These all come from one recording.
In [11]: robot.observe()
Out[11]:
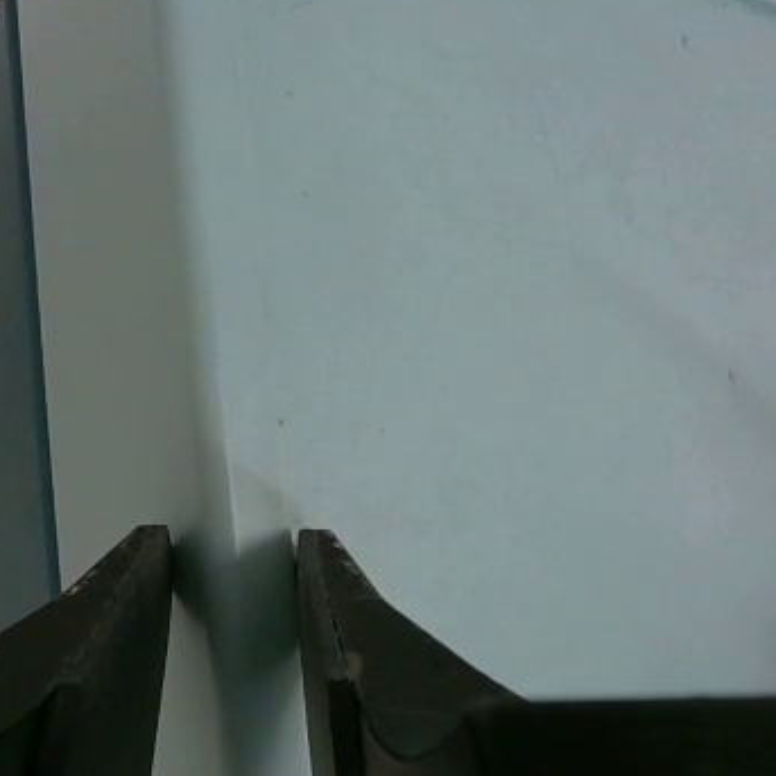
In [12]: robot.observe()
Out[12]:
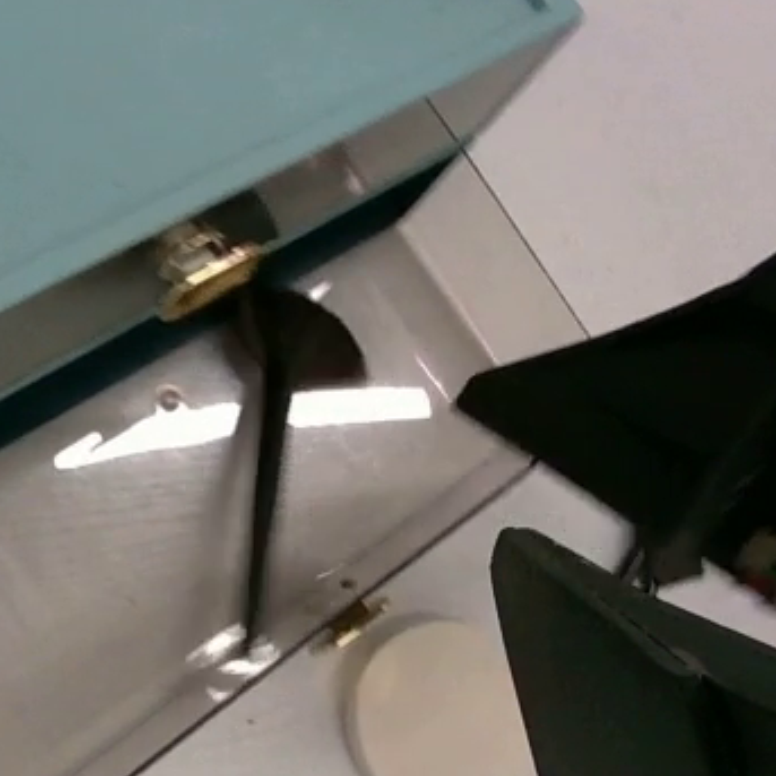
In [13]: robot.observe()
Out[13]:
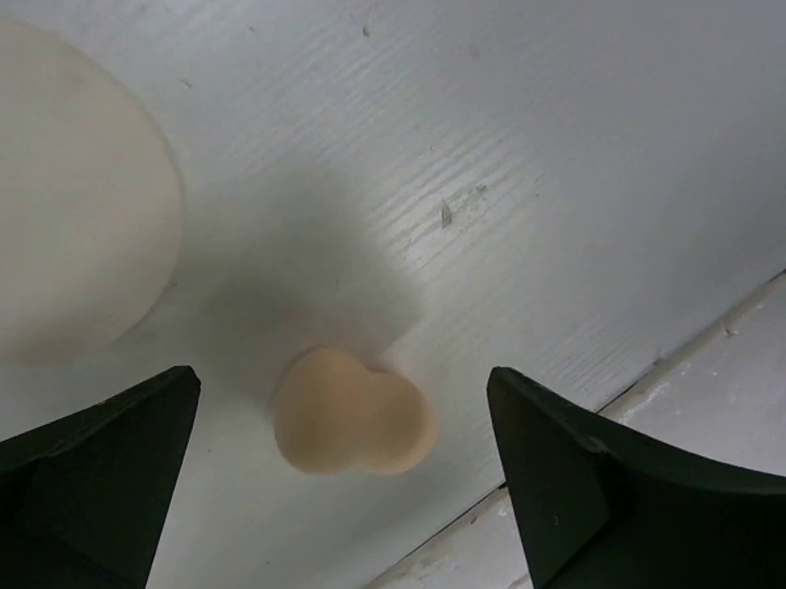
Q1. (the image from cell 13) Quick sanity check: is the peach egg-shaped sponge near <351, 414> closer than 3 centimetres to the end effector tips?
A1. yes

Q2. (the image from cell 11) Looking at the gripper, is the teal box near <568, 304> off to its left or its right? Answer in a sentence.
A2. Relative to the end effector, the teal box near <568, 304> falls on the right.

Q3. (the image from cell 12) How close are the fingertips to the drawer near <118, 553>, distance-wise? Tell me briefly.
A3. Distance from the fingertips to the drawer near <118, 553>: 24.6 centimetres.

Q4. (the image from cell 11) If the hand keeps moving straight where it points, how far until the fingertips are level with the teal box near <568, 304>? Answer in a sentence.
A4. Ignoring sideways offset, the teal box near <568, 304> is ahead of the fingertips along the tool axis by 8.4 centimetres.

